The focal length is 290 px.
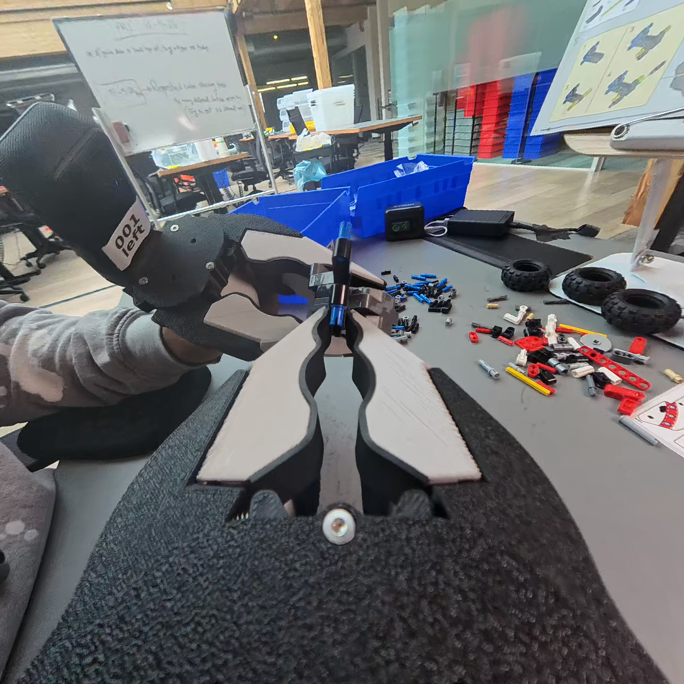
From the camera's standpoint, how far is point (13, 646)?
0.173m

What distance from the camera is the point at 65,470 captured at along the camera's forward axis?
0.268 metres

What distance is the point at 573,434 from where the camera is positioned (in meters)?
0.219

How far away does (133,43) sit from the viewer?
1641 mm

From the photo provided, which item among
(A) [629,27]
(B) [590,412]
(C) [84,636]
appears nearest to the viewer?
(C) [84,636]

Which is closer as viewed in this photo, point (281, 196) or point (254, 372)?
point (254, 372)

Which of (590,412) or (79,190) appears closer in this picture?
(79,190)

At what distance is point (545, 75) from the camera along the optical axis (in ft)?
11.118

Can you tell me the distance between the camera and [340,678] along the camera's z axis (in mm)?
37

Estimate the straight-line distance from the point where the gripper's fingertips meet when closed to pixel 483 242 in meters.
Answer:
0.469

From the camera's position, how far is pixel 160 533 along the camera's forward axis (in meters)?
0.054

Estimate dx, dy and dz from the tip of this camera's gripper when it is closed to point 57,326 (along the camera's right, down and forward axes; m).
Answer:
(-0.272, 0.000, 0.121)

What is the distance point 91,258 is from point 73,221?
0.119 feet

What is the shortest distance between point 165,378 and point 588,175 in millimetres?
4267

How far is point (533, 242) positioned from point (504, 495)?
1.793 ft

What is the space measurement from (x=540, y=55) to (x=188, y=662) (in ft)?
16.912

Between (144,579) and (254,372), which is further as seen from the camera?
(254,372)

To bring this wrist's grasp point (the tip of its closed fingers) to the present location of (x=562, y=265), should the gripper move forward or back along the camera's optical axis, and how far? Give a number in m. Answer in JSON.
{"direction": "forward", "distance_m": 0.257}

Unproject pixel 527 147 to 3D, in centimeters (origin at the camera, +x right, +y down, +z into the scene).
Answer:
(253.5, -266.7, 393.1)

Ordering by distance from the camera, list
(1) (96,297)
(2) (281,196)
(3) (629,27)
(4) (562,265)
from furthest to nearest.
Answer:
(1) (96,297)
(2) (281,196)
(4) (562,265)
(3) (629,27)

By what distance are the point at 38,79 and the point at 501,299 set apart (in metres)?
6.877

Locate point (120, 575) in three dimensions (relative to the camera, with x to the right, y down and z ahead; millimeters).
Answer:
(-38, 40, 49)

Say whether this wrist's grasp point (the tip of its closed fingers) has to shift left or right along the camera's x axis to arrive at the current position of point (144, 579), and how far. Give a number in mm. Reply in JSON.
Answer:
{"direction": "left", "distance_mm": 31}

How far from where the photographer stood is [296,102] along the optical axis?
462.3 centimetres

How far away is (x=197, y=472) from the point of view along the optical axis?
6.4 centimetres

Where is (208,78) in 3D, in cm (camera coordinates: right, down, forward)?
(-86.0, -169.8, 185.0)

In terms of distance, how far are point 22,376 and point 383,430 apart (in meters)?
0.353
